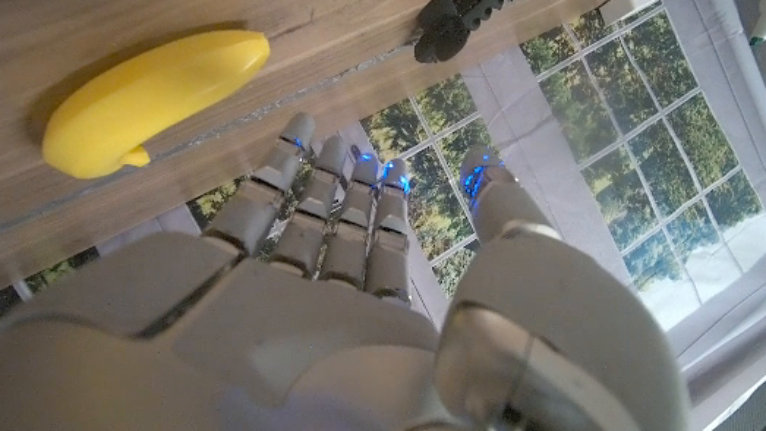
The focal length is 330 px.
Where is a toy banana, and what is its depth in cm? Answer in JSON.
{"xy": [151, 94], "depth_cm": 16.8}
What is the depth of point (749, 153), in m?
0.772
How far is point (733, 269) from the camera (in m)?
0.748
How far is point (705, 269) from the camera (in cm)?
73.7
